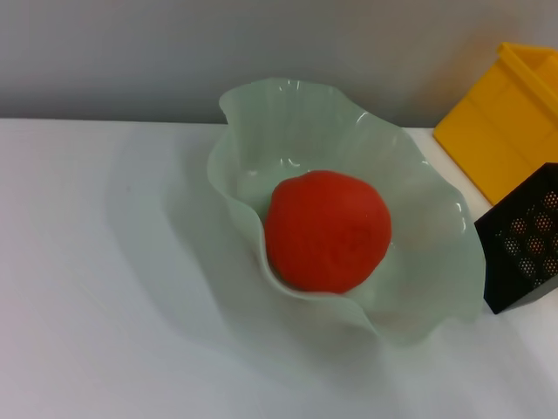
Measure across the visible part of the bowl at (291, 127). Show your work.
Physical size ~ 19.8 cm
Opposite edges: (222, 137), (482, 297)
Apparent size = sqrt((482 - 222)**2 + (297 - 137)**2) = 305 px
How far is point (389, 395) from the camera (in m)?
0.334
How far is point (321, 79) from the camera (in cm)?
49.2
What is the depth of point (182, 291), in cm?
30.7
